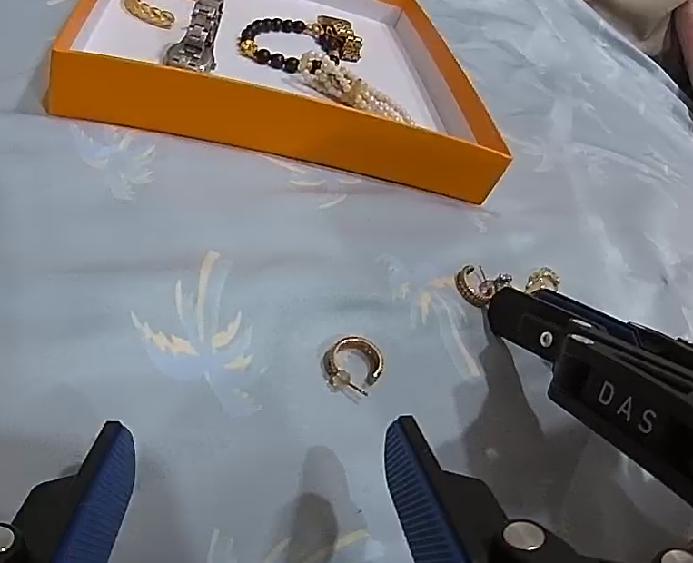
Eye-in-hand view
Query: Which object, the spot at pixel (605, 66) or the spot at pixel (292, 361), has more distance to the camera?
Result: spot at pixel (605, 66)
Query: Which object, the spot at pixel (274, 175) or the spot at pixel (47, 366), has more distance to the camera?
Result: spot at pixel (274, 175)
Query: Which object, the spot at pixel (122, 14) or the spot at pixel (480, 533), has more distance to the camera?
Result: spot at pixel (122, 14)
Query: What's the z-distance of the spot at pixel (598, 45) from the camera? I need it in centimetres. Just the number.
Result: 58.8
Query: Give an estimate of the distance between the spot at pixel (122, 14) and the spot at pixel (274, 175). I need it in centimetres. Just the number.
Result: 15.1
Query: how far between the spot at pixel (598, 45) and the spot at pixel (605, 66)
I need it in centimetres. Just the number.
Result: 3.3
